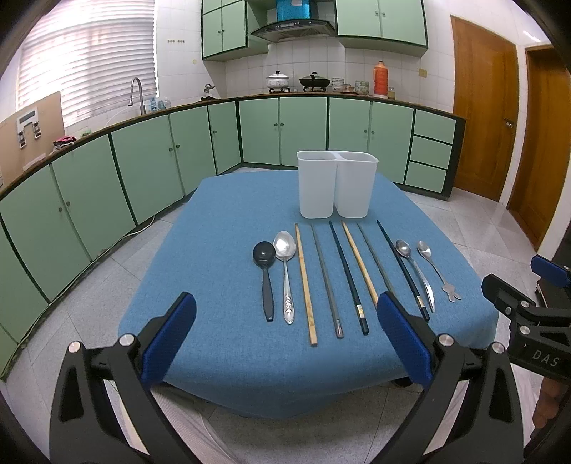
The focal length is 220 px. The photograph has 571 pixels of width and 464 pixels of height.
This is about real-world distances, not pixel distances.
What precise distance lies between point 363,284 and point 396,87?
229.9 cm

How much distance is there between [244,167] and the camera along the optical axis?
2297 millimetres

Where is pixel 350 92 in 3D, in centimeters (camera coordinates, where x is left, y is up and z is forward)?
(-55.9, 124.4, 157.3)

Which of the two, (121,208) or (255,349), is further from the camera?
(121,208)

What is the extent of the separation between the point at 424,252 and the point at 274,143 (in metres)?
1.974

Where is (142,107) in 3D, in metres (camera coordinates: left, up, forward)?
(1.242, 1.093, 1.346)

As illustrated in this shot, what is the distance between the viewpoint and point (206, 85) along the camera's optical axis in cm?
195.8

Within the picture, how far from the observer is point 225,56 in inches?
73.76

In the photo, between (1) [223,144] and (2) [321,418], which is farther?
(1) [223,144]

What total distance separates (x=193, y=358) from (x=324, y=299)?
17.6cm

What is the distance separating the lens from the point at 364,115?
5.025 feet

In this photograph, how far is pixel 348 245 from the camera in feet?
1.181

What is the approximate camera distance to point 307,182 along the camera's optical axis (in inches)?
15.18

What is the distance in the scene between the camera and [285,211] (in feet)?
1.497

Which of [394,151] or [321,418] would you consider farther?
[394,151]

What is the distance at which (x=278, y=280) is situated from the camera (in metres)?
0.301

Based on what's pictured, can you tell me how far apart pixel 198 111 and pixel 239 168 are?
857mm
